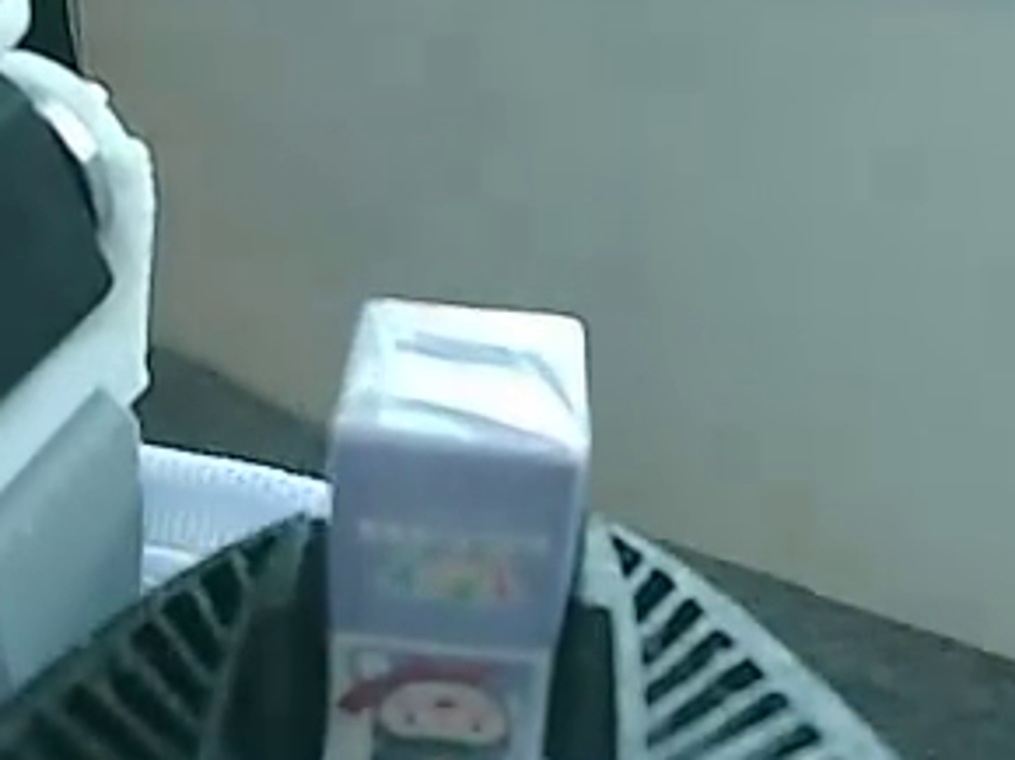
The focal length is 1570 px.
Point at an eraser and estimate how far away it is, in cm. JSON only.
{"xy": [460, 436], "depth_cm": 11.0}
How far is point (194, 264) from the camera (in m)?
0.713
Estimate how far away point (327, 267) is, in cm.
65.3
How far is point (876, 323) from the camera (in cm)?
48.7
